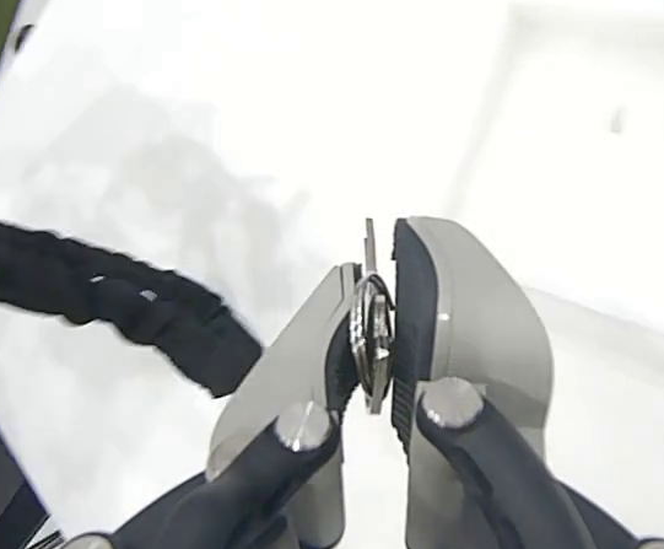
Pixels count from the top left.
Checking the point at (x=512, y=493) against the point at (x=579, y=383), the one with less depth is the point at (x=512, y=493).
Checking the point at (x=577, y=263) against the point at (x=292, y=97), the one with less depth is the point at (x=577, y=263).
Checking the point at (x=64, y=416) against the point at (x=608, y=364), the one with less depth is the point at (x=608, y=364).
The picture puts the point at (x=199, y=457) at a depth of 0.427 meters.
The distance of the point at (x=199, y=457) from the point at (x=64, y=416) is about 0.143 meters.
